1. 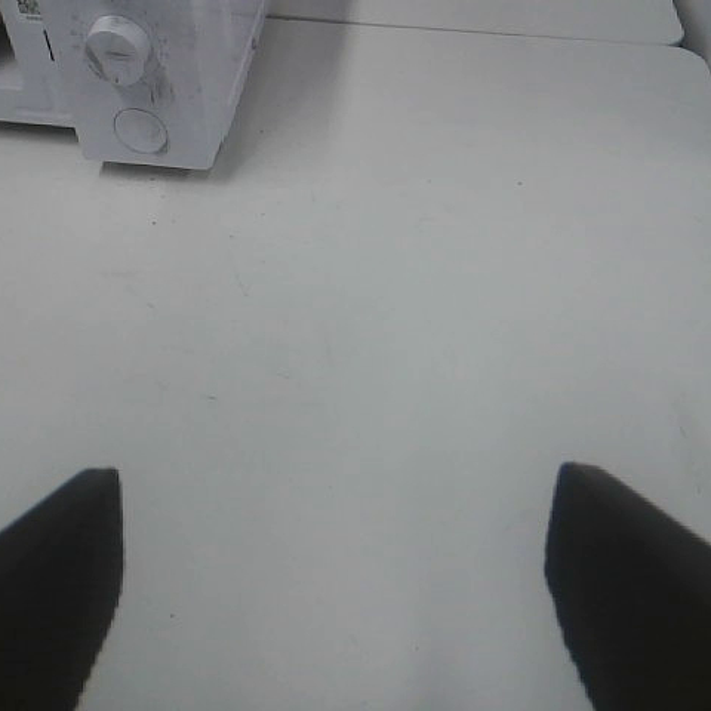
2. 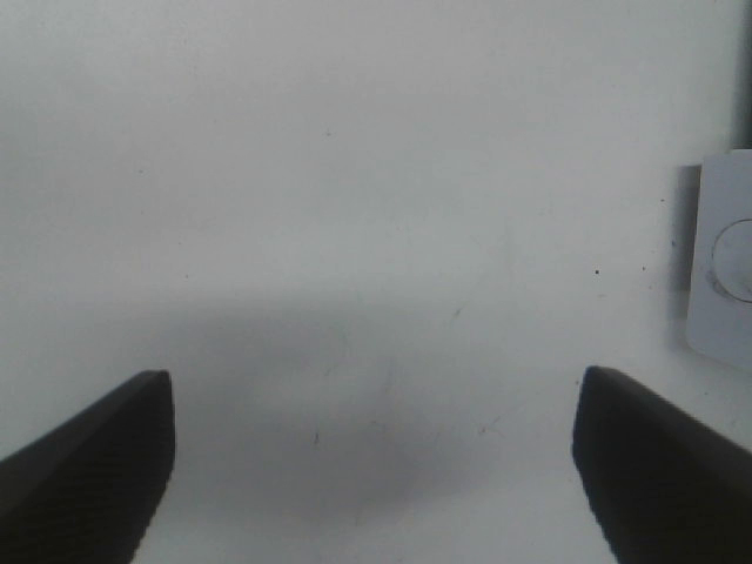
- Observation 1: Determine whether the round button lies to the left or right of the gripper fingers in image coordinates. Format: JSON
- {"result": "left"}
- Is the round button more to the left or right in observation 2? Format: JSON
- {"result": "right"}
